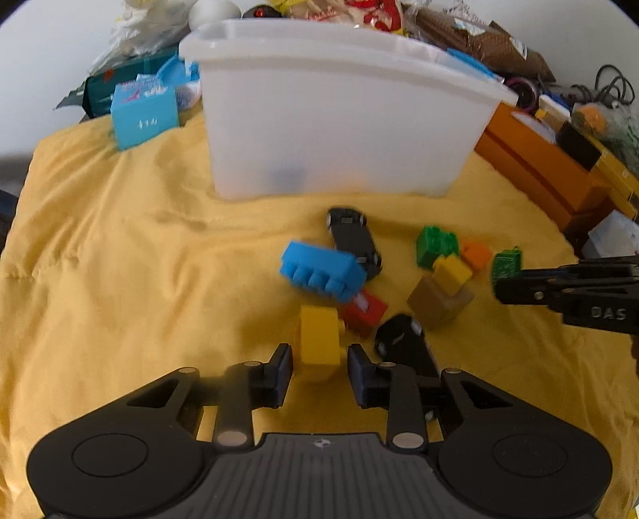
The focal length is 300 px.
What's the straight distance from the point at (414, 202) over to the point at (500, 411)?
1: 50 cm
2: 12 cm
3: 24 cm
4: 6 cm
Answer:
3
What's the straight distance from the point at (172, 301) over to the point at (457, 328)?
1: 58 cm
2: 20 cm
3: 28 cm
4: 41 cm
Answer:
2
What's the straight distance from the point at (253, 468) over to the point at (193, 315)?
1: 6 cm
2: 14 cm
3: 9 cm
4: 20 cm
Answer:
2
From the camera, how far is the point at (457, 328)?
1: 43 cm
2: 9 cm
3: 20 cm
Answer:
3
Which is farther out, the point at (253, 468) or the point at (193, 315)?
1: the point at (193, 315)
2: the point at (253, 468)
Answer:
1
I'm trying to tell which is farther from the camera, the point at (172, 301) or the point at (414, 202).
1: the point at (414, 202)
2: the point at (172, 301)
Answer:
1
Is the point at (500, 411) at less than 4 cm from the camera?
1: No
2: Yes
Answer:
1
